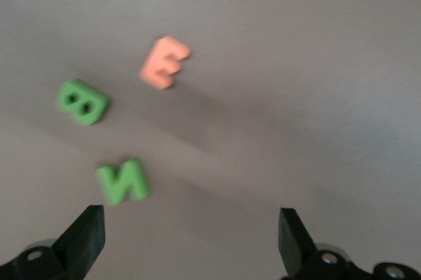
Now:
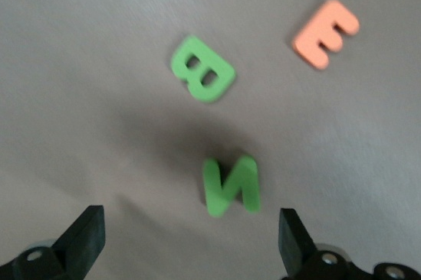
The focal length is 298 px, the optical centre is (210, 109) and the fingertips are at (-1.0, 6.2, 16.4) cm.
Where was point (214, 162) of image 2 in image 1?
[107, 165]
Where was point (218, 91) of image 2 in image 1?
[96, 115]
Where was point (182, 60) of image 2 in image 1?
[64, 99]
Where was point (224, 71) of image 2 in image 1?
[98, 100]
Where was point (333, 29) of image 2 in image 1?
[170, 59]
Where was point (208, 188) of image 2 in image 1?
[103, 185]
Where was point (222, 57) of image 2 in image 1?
[96, 90]
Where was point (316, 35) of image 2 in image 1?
[155, 66]
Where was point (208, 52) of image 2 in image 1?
[81, 90]
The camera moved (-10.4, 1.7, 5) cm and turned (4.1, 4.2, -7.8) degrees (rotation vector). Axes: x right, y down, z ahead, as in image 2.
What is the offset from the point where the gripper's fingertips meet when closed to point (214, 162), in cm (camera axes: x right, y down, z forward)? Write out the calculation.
In image 1: (107, 165)
Lens distortion: small
Without the rotation = (107, 165) rotated by (-4.1, -4.2, 7.8) degrees = (72, 173)
Parallax in x = 72 - 214 = -142 px
Pixels from centre = 72 - 210 = -138 px
Depth = (focal length · move right - pixels from centre · move ahead) / parallax = (298 · (-10.4) - (-138) · 5) / (-142) = (-3099.2 - (-690)) / (-142) = -2409.2 / (-142) = 17.0 cm
Right of the camera = (x - centre x) · depth / focal length = (214 - 210) · 17.0 / 298 = 0.2 cm
Down from the camera = (y - centre y) · depth / focal length = (162 - 109) · 17.0 / 298 = 3.0 cm
Offset = (right, down, depth) - fingertips = (0.2, 3.0, 17.0) - (-1.0, 6.2, 16.4) = (1.2, -3.2, 0.6) cm
Is that point where the fingertips would close? no
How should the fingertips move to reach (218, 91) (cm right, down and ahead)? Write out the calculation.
In image 1: (96, 115)
Lens distortion: small
Without the rotation = (96, 115) rotated by (-4.1, -4.2, 7.8) degrees = (69, 119)
Parallax in x = 69 - 218 = -149 px
Pixels from centre = 69 - 210 = -141 px
Depth = (focal length · move right - pixels from centre · move ahead) / parallax = (298 · (-10.4) - (-141) · 5) / (-149) = (-3099.2 - (-705)) / (-149) = -2394.2 / (-149) = 16.1 cm
Right of the camera = (x - centre x) · depth / focal length = (218 - 210) · 16.1 / 298 = 0.4 cm
Down from the camera = (y - centre y) · depth / focal length = (91 - 109) · 16.1 / 298 = -1.0 cm
Offset = (right, down, depth) - fingertips = (0.4, -1.0, 16.1) - (-1.0, 6.2, 16.4) = (1.4, -7.2, -0.3) cm
Is that point where the fingertips would close? no
